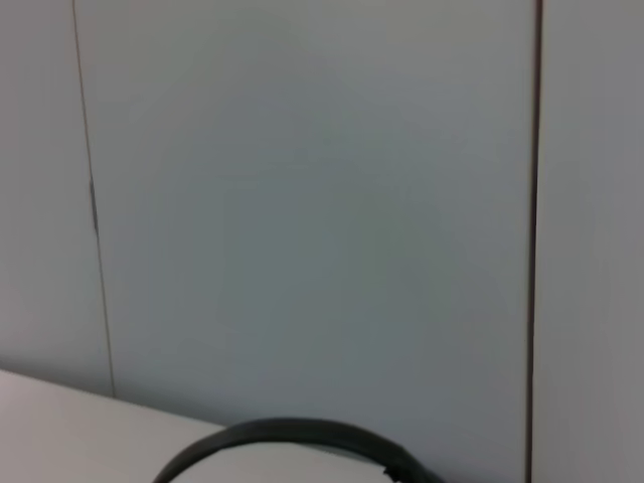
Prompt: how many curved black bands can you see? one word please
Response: one

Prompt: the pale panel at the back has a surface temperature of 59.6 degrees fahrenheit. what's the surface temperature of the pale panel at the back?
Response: the pale panel's surface is at 59.6 degrees fahrenheit.

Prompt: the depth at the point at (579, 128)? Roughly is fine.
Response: Around 36 centimetres.

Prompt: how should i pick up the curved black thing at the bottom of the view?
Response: grip it gently around its thin curved band and lift slowly.

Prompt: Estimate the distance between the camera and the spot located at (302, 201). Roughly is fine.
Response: It's 46 centimetres away.

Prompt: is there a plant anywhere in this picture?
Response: no, there isn't one

